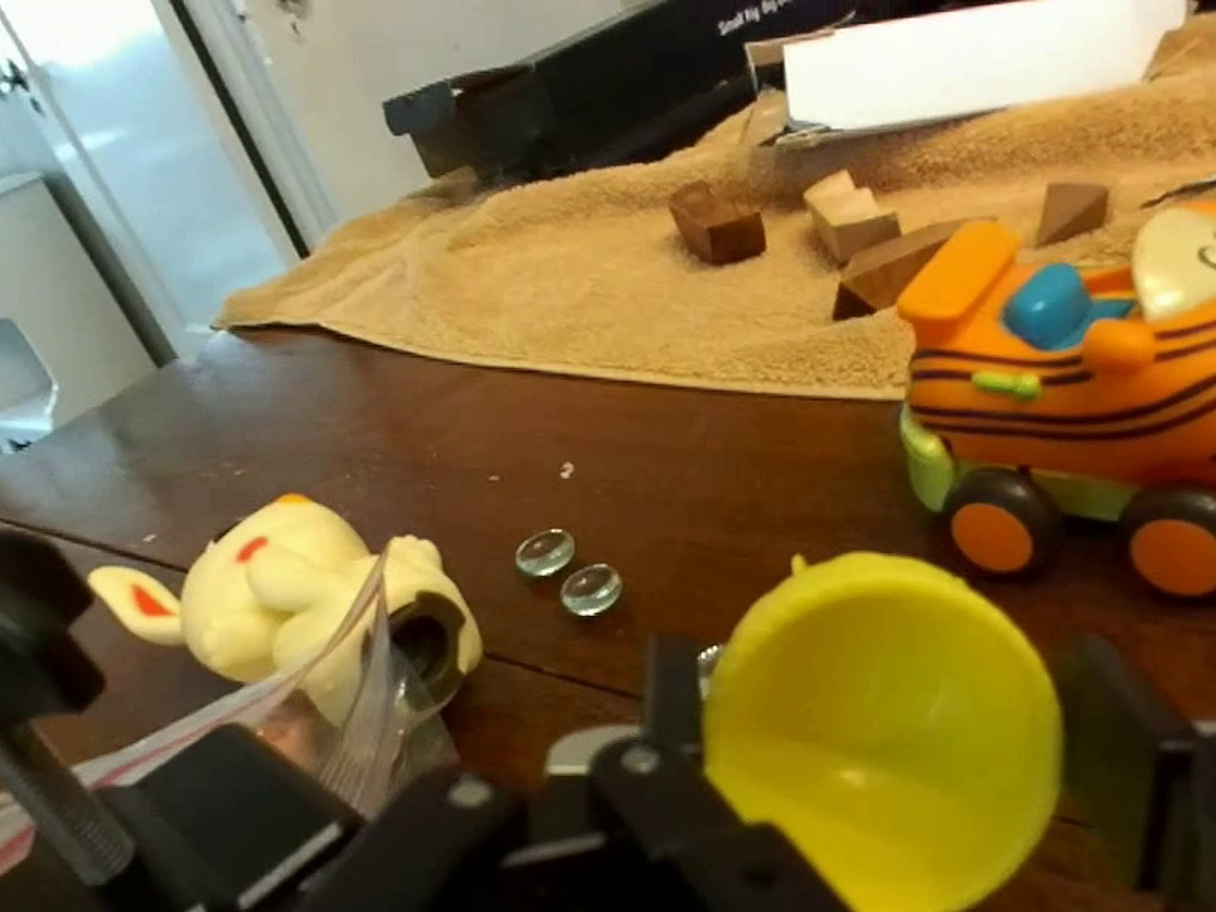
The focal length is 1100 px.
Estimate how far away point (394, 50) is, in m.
2.014
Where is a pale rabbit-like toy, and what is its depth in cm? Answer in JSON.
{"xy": [280, 570], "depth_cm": 27.5}
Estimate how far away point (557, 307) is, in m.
0.523
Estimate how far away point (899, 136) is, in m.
0.501
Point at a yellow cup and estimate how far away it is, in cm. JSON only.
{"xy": [878, 712], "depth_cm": 16.5}
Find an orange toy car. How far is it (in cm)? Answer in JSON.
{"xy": [1185, 393], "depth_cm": 23.5}
